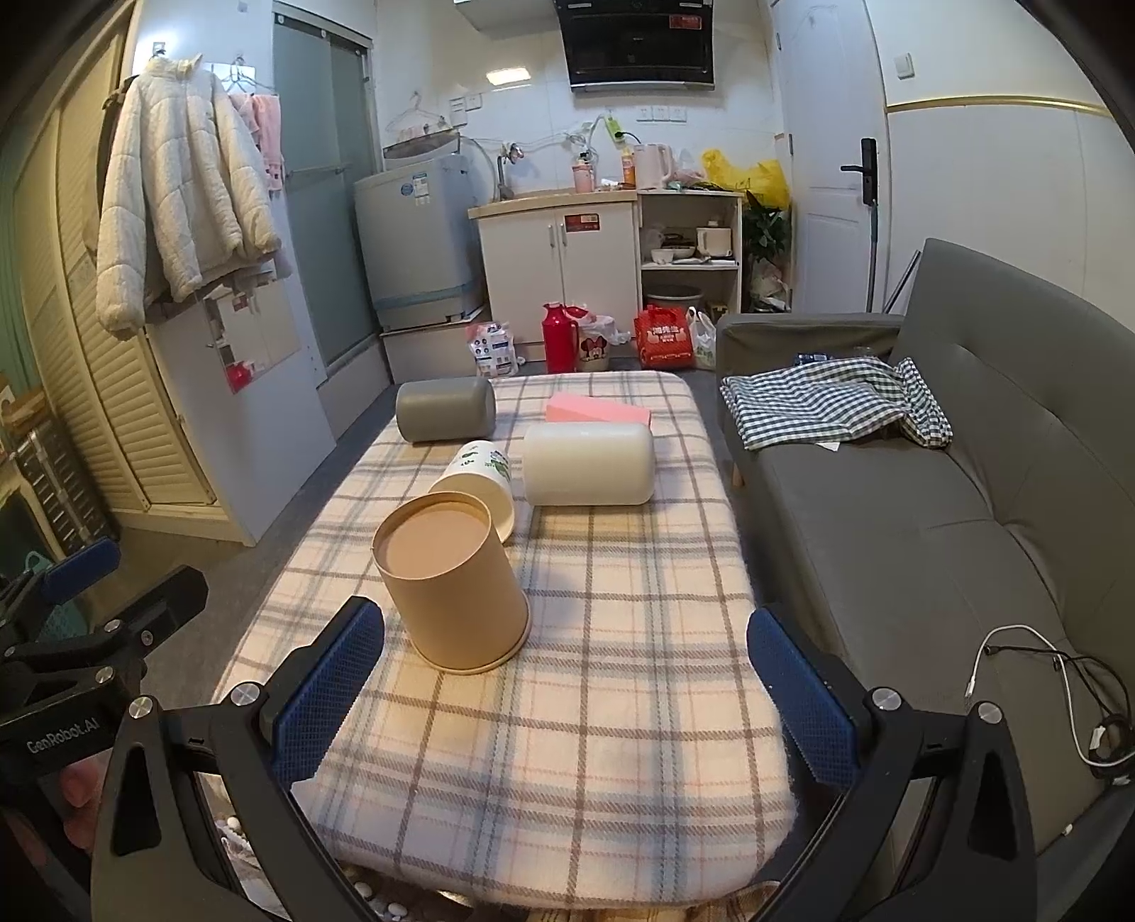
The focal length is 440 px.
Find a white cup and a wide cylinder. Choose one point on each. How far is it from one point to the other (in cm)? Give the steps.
White cup: pixel (479, 471), depth ≈ 31.8 cm
Wide cylinder: pixel (573, 462), depth ≈ 33.9 cm
Difference in the image plane ≈ 7.0 cm
Depth difference = 33.9 - 31.8 = 2.1 cm
Total distance = √(difference in the image plane² + depth difference²) = √(7.0² + 2.1²) = 7.3 cm
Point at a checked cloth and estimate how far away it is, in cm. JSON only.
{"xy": [612, 767], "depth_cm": 19.6}
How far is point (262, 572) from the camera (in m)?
1.040
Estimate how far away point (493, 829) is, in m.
0.169
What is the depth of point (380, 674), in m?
0.253
